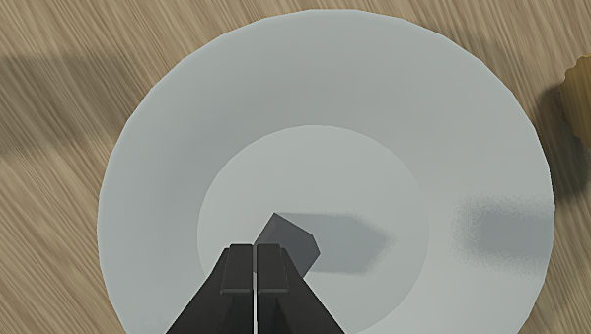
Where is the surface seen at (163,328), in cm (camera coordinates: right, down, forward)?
(-7.2, 8.8, 15.1)

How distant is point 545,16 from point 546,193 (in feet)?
0.27

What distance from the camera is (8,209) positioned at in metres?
0.15

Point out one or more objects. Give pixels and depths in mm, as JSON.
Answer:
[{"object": "plate", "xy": [352, 172], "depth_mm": 163}, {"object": "block", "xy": [291, 240], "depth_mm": 139}]

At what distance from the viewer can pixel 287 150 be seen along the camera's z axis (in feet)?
0.52

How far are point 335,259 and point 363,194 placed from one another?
38 mm

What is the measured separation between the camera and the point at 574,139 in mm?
176

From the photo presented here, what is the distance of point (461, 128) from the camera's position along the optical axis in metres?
0.15

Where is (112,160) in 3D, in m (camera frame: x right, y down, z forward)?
(-0.085, -0.003, 0.133)

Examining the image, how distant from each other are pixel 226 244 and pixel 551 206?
15.3 cm

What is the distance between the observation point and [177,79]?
132mm

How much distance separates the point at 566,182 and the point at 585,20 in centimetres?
7.6

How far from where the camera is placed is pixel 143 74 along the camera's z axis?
15.0 centimetres

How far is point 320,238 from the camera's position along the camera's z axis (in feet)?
0.54

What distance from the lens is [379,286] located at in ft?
0.57
